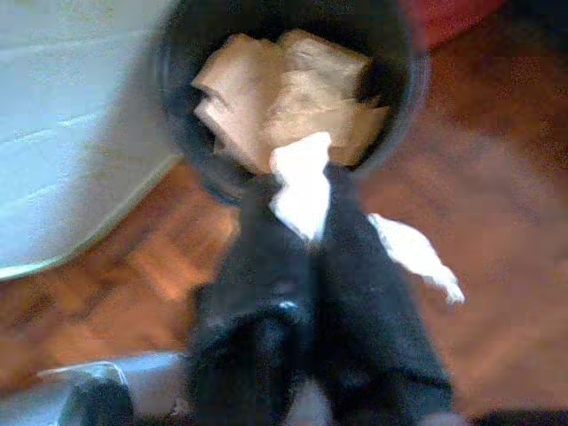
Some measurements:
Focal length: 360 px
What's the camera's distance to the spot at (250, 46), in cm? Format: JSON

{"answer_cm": 46}

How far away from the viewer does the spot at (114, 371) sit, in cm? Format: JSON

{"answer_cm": 30}

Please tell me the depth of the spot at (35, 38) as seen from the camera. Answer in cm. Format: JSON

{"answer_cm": 36}

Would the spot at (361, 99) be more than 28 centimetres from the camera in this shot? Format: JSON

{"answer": true}

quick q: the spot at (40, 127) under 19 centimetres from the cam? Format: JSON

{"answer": false}

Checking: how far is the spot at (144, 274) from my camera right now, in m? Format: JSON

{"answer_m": 0.69}

